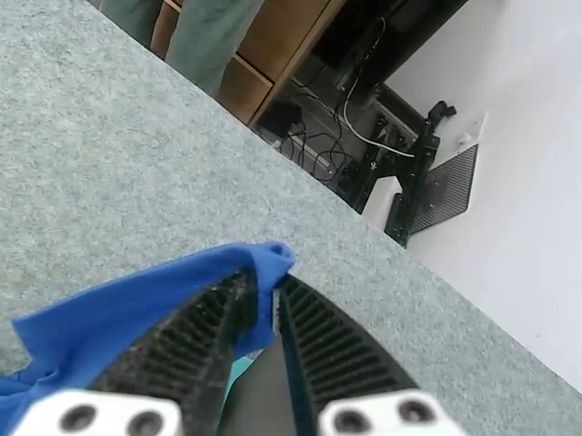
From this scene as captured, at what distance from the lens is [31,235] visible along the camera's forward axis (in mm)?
283

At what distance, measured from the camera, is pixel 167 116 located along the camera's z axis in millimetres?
365

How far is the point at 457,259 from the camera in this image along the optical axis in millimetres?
859

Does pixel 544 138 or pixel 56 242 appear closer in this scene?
pixel 56 242

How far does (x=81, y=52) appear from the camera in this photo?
352 millimetres

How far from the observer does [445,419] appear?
0.238 ft

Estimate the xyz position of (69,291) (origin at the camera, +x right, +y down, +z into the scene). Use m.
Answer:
(-0.146, 0.052, 0.280)

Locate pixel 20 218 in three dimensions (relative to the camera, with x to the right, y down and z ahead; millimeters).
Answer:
(-182, 3, 284)

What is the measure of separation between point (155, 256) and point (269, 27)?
81.1cm

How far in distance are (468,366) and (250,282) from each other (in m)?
0.36

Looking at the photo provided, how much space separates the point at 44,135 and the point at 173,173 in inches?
3.82

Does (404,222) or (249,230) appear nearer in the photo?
(249,230)

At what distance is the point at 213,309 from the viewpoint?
10.8cm

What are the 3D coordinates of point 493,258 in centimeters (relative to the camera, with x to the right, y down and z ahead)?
(38.6, 8.3, 77.4)

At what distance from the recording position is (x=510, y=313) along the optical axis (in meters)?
0.68

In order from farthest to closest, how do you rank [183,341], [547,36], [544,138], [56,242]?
1. [547,36]
2. [544,138]
3. [56,242]
4. [183,341]

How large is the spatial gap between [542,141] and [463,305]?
22.54 inches

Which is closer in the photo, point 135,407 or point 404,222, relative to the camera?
point 135,407

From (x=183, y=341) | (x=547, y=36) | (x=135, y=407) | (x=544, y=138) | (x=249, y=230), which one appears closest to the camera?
(x=135, y=407)

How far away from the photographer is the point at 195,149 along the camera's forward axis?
365 millimetres

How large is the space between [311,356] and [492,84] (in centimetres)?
123.1

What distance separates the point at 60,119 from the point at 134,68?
83mm

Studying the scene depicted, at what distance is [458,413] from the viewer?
0.38 m
